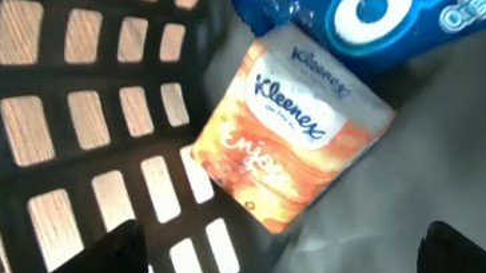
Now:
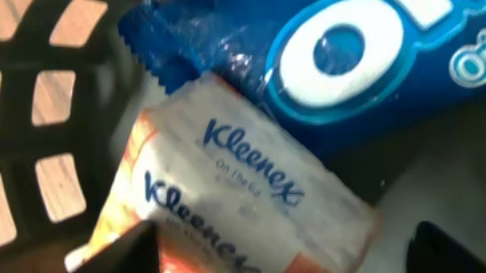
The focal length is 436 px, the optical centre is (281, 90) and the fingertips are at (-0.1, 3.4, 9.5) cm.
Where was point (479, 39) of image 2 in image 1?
[459, 1]
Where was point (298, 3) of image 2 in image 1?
out of view
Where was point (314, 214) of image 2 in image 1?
[356, 103]
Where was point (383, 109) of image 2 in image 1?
[399, 45]
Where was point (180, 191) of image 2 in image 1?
[279, 84]
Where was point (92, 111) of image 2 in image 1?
[192, 55]
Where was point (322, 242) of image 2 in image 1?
[361, 118]
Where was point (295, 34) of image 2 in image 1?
out of view
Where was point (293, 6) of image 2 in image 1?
out of view
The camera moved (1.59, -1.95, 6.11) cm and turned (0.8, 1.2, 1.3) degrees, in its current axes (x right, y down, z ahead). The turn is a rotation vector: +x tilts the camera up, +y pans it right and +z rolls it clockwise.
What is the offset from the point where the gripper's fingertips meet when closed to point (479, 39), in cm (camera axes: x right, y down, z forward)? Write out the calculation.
Match in image 1: (459, 1)
Lens distortion: small
Without the rotation = (459, 1) rotated by (-0.8, -1.2, -1.3) degrees = (446, 4)
Shift in y = 4 - 39 = -35 px
Pixels from centre = 4 - 90 = -86 px
Depth = (focal length * move down - pixels from centre * move ahead) / shift = (436 * (-1.95) - (-86) * 6.11) / (-35) = (-850.2 - (-525.46)) / (-35) = -324.74 / (-35) = 9.3 cm
Right of the camera = (x - centre x) * depth / focal length = (479 - 281) * 9.3 / 436 = 4.2 cm
Down from the camera = (y - centre y) * depth / focal length = (39 - 90) * 9.3 / 436 = -1.1 cm
Offset = (right, down, depth) - fingertips = (4.2, -1.1, 9.3) - (-0.1, 3.4, 9.5) = (4.3, -4.5, -0.2) cm
Between the fingers? no
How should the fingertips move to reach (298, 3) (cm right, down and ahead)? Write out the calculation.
Match in image 1: out of view, so can't triangulate
Estimated depth ≈ 10.1 cm
Right of the camera = (x - centre x) * depth / focal length = (298 - 281) * 10.1 / 436 = 0.4 cm
Down from the camera = (y - centre y) * depth / focal length = (3 - 90) * 10.1 / 436 = -2.0 cm
Offset = (right, down, depth) - fingertips = (0.4, -2.0, 10.1) - (-0.1, 3.4, 9.5) = (0.5, -5.4, 0.6) cm
Between the fingers? no
